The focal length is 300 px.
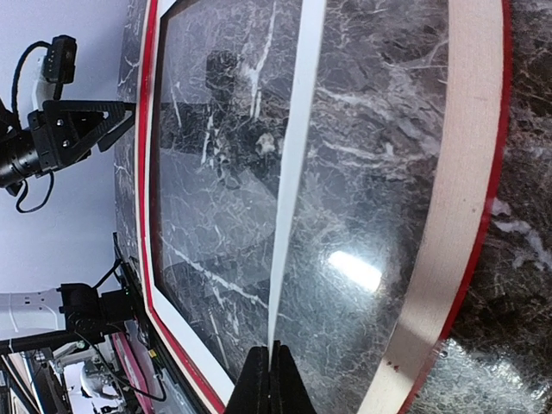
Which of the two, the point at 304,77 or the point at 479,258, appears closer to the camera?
the point at 479,258

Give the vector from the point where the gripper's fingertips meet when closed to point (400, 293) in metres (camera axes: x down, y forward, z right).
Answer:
(-0.019, 0.010, 0.051)

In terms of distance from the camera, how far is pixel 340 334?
0.130 metres

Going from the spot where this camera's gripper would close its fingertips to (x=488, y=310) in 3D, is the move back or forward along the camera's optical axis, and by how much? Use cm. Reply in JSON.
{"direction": "back", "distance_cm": 1.8}

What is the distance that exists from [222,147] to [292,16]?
9.7 cm

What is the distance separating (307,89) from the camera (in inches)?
5.09

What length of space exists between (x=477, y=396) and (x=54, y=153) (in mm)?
338

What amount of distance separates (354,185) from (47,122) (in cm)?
26.7

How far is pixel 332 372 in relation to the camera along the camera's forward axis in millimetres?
135

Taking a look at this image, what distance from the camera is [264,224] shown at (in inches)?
6.56

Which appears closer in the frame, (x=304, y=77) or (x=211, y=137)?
(x=304, y=77)

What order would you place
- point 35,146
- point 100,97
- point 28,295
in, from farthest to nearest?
point 100,97 > point 28,295 > point 35,146

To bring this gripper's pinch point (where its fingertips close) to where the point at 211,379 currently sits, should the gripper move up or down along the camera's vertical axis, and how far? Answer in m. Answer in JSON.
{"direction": "down", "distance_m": 0.119}

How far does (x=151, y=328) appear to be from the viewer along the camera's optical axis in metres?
0.447

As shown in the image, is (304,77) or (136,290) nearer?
(304,77)

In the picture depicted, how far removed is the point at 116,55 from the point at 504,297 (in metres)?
0.666

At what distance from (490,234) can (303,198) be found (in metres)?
0.086

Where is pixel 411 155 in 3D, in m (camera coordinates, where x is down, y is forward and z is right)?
(-0.018, 0.095, 0.051)

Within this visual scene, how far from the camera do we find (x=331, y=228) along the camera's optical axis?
0.422 feet

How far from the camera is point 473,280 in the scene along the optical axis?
80mm

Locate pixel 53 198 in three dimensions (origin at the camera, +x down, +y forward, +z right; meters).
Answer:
(-0.020, 0.529, -0.470)

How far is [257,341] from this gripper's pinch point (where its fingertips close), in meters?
0.103

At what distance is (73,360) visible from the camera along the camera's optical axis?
1.059m

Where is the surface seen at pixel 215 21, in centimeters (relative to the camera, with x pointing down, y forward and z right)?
(-13.8, 18.8, -3.9)

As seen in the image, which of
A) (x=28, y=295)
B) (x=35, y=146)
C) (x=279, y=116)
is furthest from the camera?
(x=28, y=295)

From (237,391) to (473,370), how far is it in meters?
0.085

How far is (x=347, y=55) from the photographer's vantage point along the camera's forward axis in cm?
10.9
